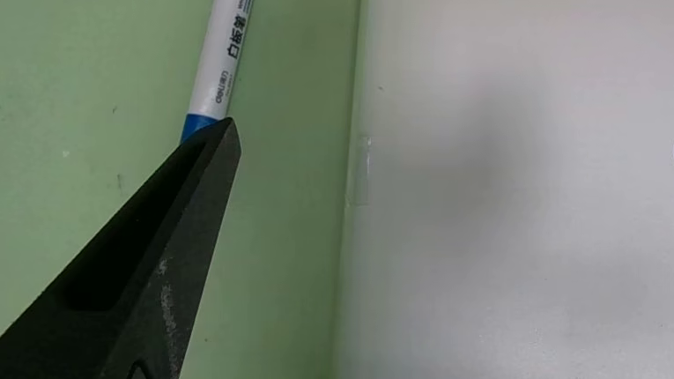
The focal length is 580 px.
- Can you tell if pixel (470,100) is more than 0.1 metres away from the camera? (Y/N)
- Y
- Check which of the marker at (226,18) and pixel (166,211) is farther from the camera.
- Looks like the marker at (226,18).
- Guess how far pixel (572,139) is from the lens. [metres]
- Approximately 0.237 metres.
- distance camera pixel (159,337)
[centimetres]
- Depth: 8.8 centimetres.
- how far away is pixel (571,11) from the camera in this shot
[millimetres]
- 247 millimetres from the camera.
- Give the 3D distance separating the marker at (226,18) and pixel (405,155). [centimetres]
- Close to 9.9 centimetres.
